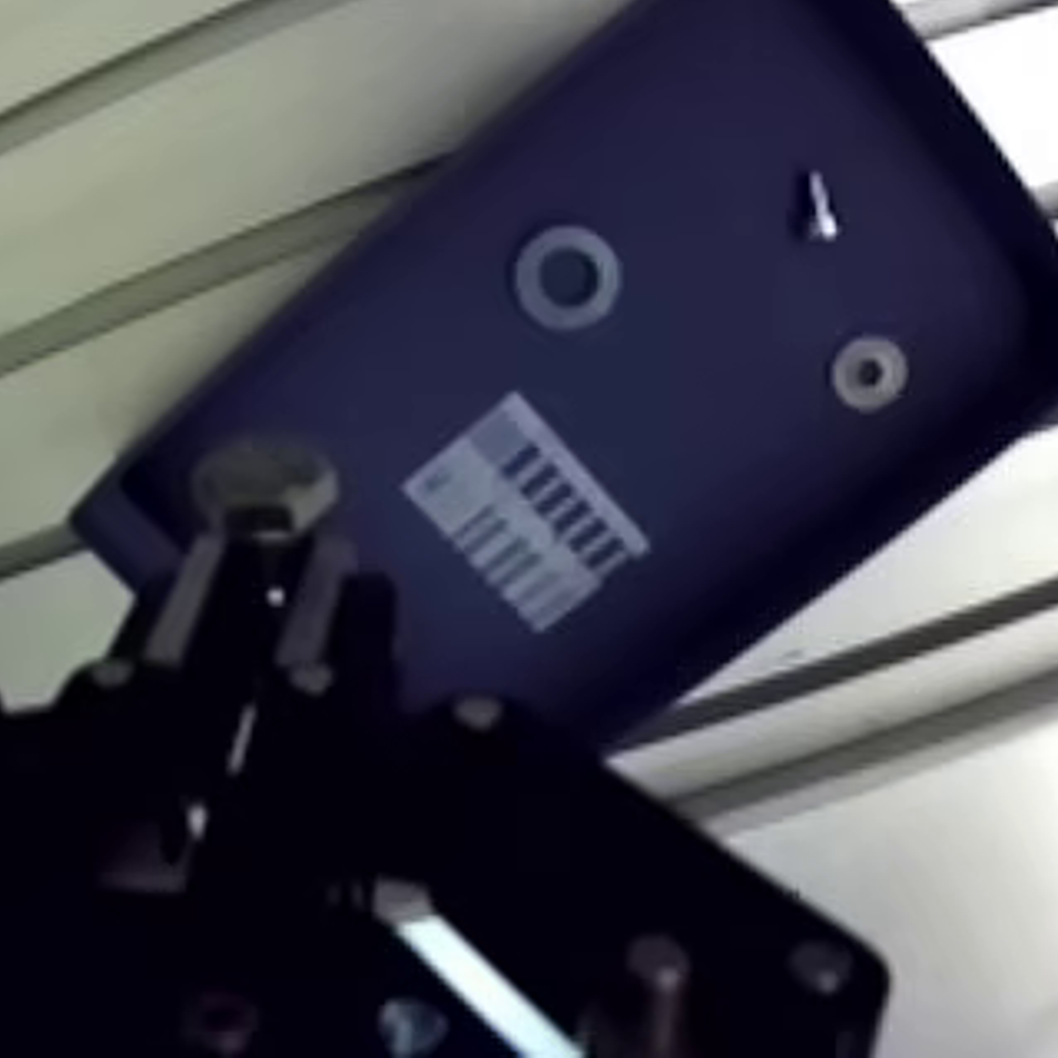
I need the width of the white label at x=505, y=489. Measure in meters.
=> Approximately 0.035 m.
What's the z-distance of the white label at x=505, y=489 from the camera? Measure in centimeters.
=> I'd estimate 29.8 cm.
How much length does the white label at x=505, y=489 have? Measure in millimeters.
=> It's about 49 mm long.
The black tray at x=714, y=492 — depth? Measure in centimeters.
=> 29.7 cm or so.
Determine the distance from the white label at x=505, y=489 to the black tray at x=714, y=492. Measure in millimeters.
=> Estimated: 49 mm.
